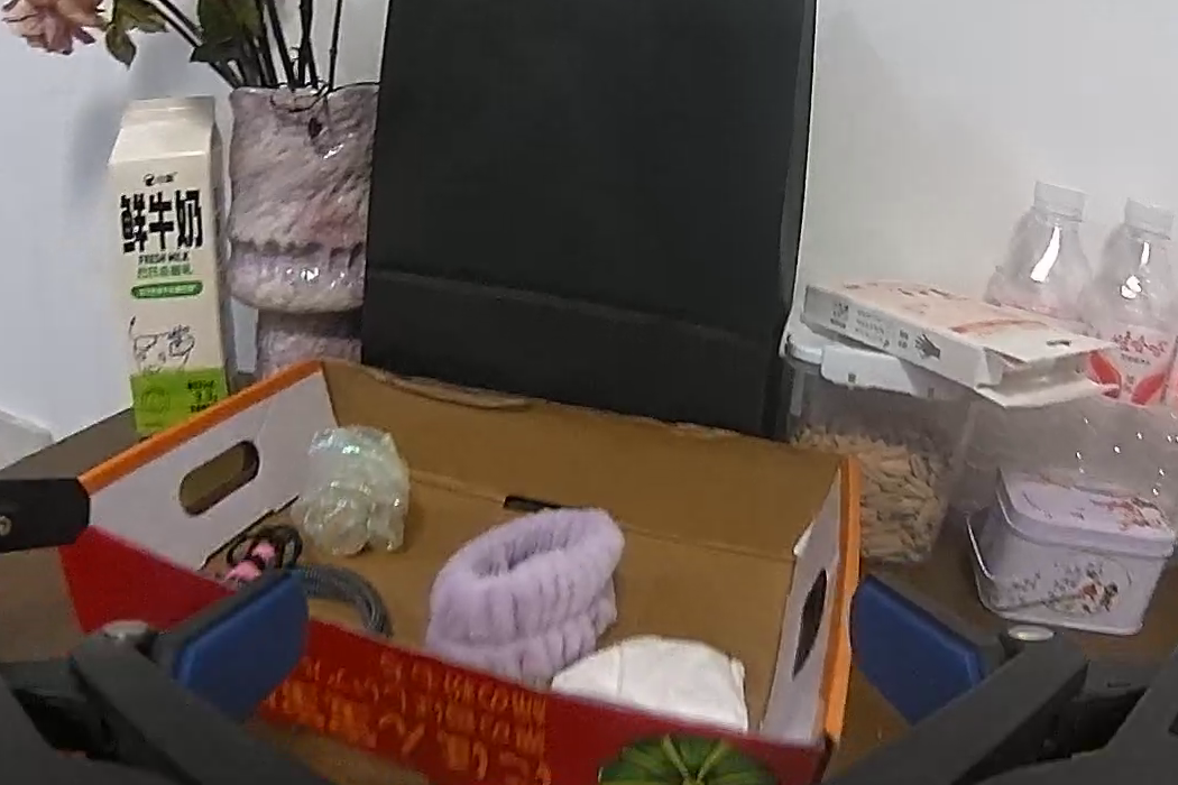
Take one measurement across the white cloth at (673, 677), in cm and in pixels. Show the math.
Physical size ≈ 6.9 cm
Edge pixels: (585, 657), (744, 693)
Apparent size = √((744 − 585)² + (693 − 657)²) = 163 px
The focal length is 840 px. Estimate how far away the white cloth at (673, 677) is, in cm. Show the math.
Distance = focal length × physical size / apparent size = 840 × 6.9 / 163 = 35.6 cm
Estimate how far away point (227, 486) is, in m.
0.429
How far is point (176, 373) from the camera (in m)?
0.532
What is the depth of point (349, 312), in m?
0.536
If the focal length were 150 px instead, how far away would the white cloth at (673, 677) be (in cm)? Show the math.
Distance = focal length × physical size / apparent size = 150 × 6.9 / 163 = 6.3 cm
